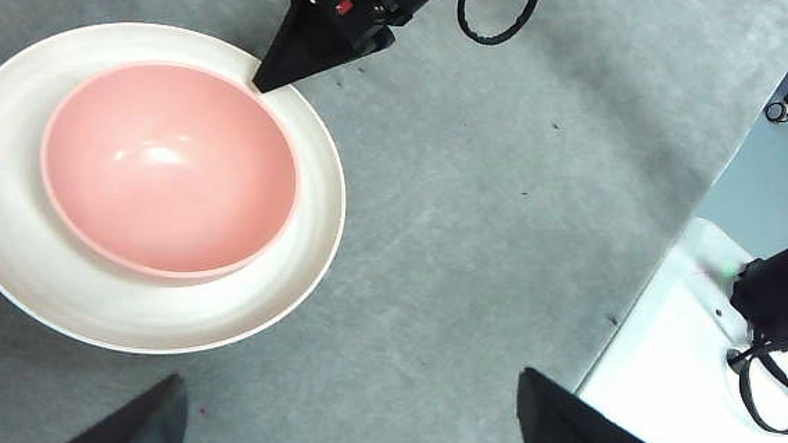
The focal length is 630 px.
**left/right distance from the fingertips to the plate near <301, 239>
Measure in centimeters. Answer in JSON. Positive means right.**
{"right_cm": -3.1}

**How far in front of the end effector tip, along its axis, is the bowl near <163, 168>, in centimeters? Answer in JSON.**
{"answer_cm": 24.9}

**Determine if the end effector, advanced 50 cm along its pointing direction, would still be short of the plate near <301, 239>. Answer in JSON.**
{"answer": false}

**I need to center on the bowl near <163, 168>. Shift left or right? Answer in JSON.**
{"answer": "left"}

